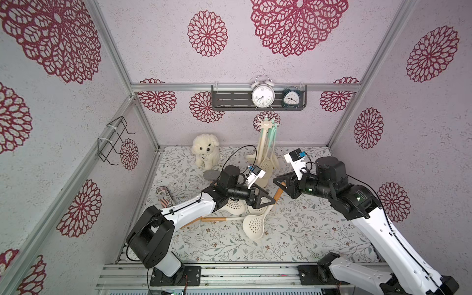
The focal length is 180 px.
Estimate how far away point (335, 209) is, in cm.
47.5
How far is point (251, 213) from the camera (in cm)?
92.3
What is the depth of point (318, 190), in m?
0.525
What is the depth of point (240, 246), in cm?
83.4
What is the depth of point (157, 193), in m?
0.974
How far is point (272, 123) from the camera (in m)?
0.770
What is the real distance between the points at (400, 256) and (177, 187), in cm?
94.0
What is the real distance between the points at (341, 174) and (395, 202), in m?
0.539
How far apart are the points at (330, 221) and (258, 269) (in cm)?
42.3
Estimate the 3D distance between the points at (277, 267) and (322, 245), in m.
0.234
